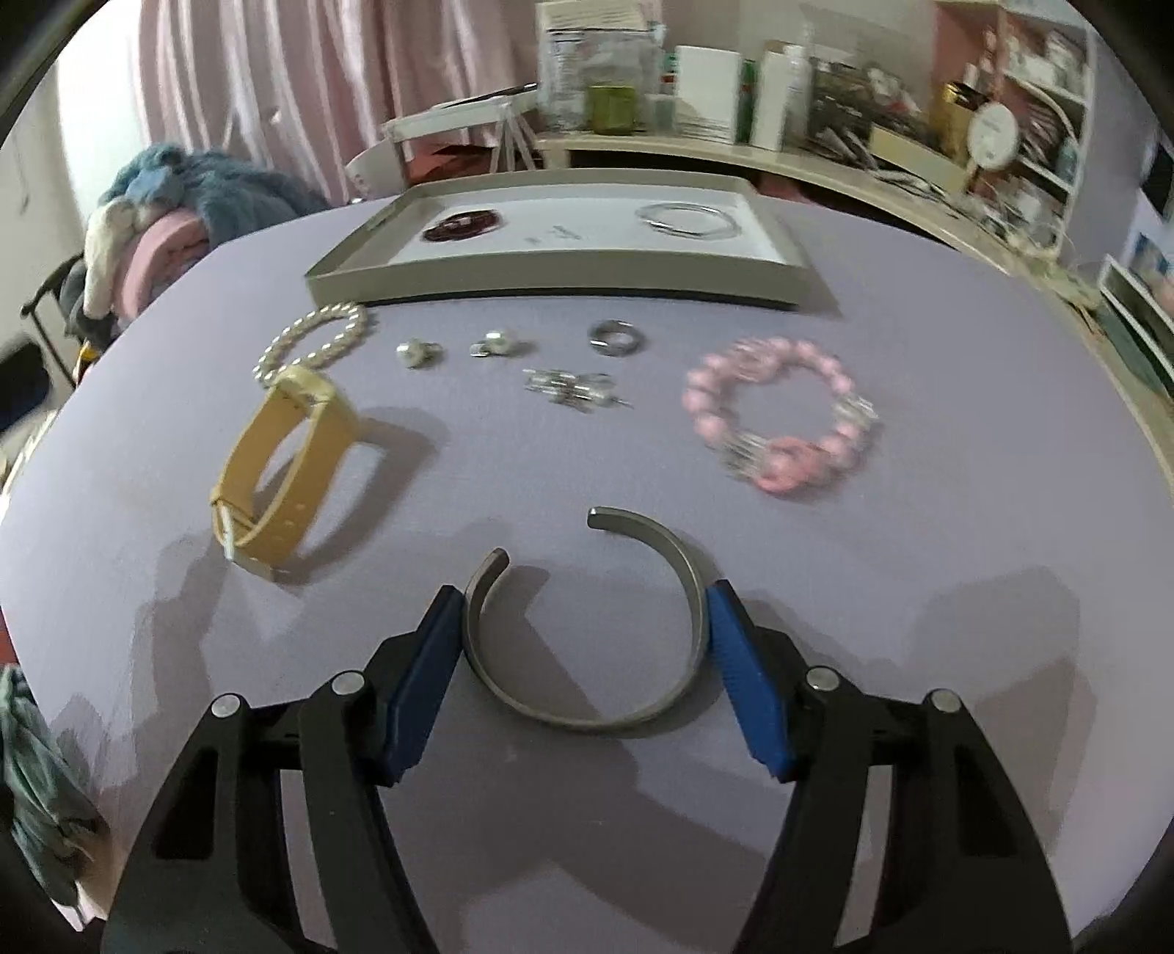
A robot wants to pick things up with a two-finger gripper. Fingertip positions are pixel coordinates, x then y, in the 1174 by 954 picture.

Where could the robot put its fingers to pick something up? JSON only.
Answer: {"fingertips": [[224, 567], [374, 420]]}

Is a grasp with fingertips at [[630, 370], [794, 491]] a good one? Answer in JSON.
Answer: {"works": false, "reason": "slips"}

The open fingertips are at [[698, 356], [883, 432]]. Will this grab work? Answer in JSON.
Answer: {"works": true}

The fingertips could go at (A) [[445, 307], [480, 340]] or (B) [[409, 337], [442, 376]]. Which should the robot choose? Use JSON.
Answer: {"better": "B", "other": "misses"}

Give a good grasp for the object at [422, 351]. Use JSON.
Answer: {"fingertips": [[388, 352], [451, 363]]}

